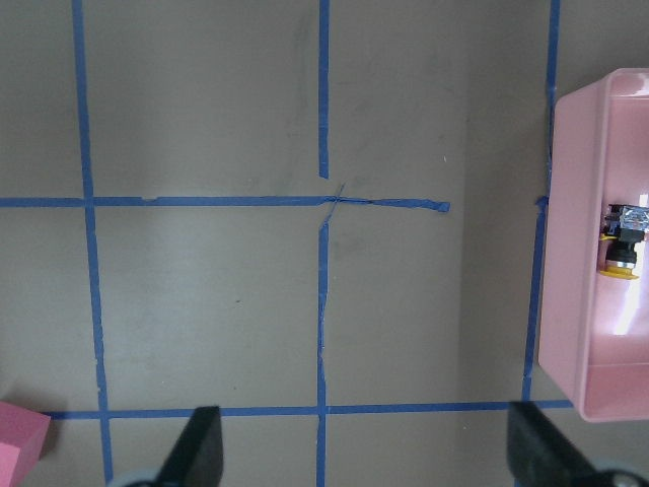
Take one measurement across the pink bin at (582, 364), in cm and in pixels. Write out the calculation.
Physical size: about 31.1 cm
Opposite edges: (593, 83), (593, 421)
Size in the image = 421 - 83 = 338 px
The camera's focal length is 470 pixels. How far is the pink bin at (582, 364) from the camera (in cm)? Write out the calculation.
Distance from the camera = focal length * physical size / size in the image = 470 * 31.1 / 338 = 43.2 cm
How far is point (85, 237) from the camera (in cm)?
49.6
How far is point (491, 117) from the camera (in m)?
0.494
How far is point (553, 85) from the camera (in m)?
0.492
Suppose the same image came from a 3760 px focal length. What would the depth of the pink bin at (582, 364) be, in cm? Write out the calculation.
Distance from the camera = focal length * physical size / size in the image = 3760 * 31.1 / 338 = 346.0 cm
